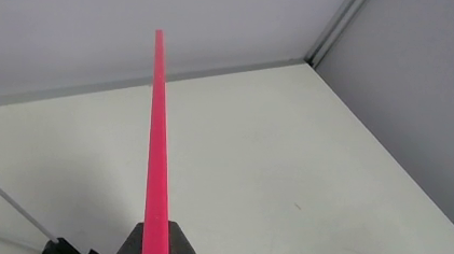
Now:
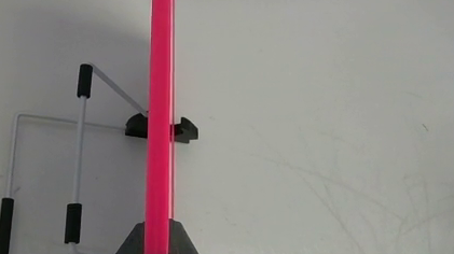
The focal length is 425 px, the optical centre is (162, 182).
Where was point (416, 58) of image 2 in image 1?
[284, 144]
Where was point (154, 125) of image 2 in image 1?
moved
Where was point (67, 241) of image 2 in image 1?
out of view
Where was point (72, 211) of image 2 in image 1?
out of view
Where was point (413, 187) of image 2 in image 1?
out of view
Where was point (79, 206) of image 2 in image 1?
out of view
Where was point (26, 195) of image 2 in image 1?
out of view
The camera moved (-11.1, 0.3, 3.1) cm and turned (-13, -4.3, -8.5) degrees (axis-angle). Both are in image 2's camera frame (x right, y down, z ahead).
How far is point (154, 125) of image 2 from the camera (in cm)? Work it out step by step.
Same point in image 1: it moved, so can't triangulate
Depth ≈ 13.2 cm
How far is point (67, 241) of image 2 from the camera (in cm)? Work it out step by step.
Same point in image 1: out of view, so can't triangulate
Depth ≈ 38.2 cm
